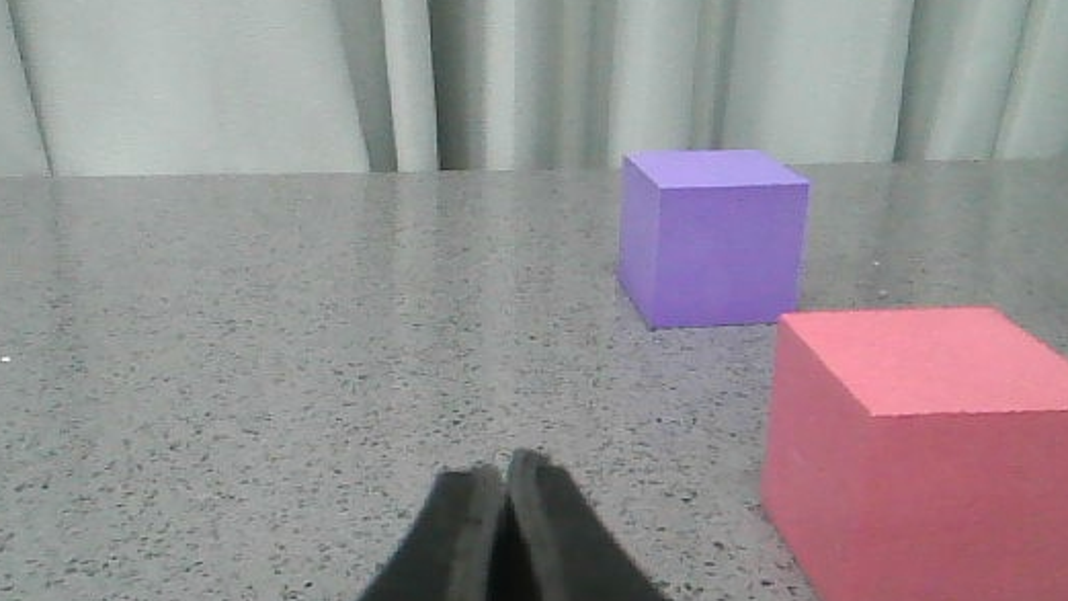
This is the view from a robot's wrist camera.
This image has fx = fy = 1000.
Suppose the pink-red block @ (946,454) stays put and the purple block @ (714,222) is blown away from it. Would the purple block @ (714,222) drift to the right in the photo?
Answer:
no
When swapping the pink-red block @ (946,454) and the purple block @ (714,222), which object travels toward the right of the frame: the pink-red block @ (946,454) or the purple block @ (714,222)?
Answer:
the purple block
